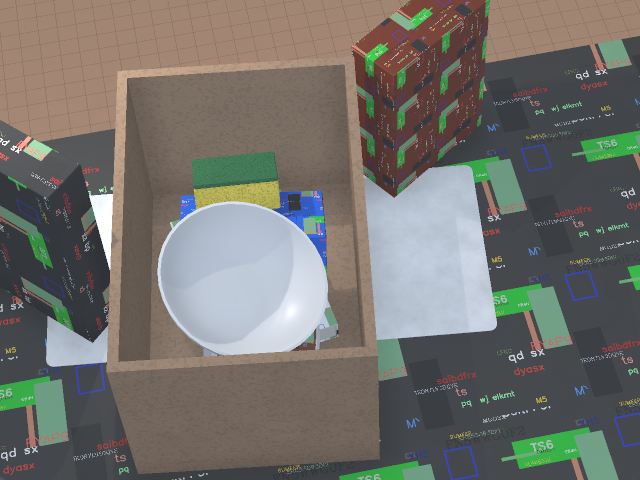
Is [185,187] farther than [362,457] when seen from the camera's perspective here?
Yes

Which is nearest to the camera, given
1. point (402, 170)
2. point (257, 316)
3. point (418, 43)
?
point (257, 316)

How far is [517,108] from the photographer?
1910 millimetres

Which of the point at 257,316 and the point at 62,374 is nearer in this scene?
the point at 257,316

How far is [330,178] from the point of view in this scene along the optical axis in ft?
6.037

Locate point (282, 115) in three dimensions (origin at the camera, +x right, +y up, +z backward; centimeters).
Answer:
(-4.3, 14.1, -173.8)

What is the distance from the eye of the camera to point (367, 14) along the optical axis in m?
3.128

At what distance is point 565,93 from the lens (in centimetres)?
192.0

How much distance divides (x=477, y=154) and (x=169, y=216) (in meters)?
0.383

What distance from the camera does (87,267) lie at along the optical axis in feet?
5.399

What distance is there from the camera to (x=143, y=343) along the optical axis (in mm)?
1671

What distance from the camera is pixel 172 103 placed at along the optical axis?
1.712m

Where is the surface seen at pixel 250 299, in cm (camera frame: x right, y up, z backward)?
(-7.2, -6.1, -157.8)

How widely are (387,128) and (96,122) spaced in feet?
4.464

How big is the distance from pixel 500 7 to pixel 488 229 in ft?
4.614

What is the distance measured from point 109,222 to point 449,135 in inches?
16.63

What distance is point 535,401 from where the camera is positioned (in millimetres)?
1675
